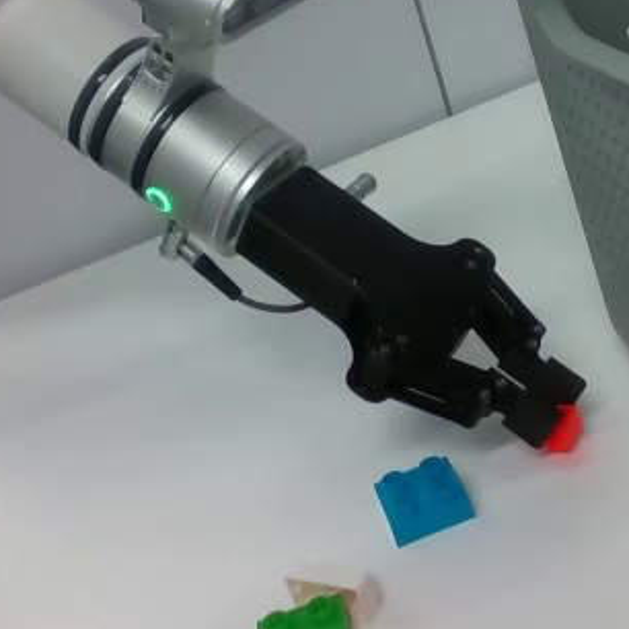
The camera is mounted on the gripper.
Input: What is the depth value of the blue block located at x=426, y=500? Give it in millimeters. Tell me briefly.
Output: The depth is 477 millimeters.
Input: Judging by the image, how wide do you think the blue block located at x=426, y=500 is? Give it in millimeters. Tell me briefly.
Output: 31 millimeters wide.
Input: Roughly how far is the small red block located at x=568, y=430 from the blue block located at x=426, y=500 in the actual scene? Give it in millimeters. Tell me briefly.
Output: It's about 64 millimeters.
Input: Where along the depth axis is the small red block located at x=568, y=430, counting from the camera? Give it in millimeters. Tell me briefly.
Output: It's roughly 493 millimeters from the lens.
